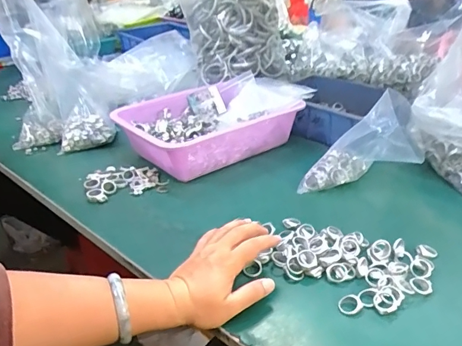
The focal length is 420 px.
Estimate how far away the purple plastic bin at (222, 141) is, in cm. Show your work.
Opposite edges: (134, 149), (304, 101)
Physical span ≈ 32.5 cm
Apparent span = √((304 - 134)² + (149 - 101)²) = 177 px
Depth = focal length · physical span / apparent span = 420 · 32.5 / 177 = 77.1 cm
